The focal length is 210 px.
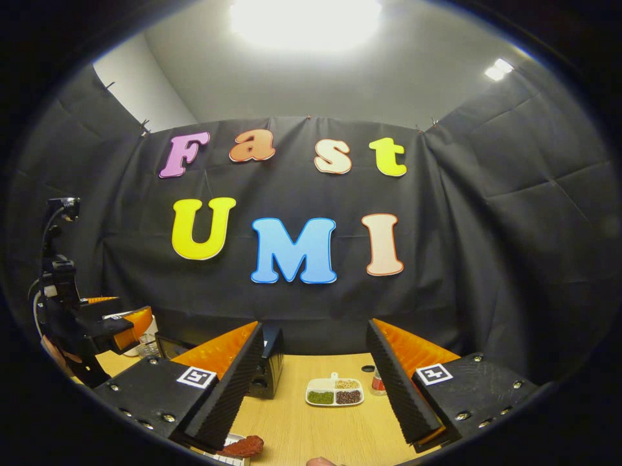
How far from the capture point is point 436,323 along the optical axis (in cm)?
69.3

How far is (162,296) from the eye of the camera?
726mm

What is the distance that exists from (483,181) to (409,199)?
1.177 ft

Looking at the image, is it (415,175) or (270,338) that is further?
(415,175)

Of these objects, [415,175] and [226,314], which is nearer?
[226,314]

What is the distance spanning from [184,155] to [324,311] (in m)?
1.083

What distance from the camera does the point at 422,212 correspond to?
2.700 ft

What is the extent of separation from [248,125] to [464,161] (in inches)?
42.83

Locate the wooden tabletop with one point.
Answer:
(317, 431)

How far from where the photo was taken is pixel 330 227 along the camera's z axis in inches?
31.48

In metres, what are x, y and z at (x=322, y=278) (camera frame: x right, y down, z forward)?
(0.042, 0.191, 0.751)

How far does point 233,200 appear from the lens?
2.698 ft

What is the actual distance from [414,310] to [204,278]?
34.20 inches

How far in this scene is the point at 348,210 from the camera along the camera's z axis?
821 millimetres

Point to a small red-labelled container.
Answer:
(378,383)

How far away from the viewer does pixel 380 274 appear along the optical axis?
0.757 metres

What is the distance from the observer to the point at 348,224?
0.806 m

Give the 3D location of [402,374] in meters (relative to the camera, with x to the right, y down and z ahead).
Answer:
(0.041, 0.071, 0.065)

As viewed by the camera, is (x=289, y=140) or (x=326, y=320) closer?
(x=326, y=320)
